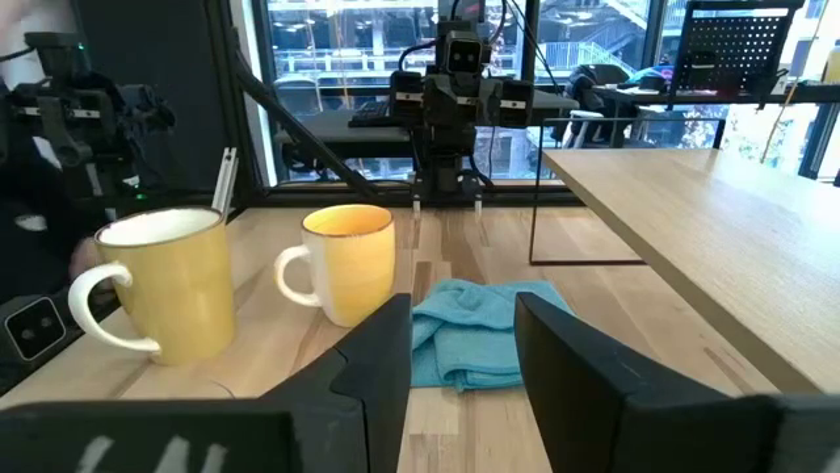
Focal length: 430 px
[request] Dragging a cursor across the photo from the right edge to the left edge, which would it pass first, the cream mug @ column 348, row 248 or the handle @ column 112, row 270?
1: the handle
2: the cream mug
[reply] 2
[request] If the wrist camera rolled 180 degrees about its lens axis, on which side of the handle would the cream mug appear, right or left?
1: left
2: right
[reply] 1
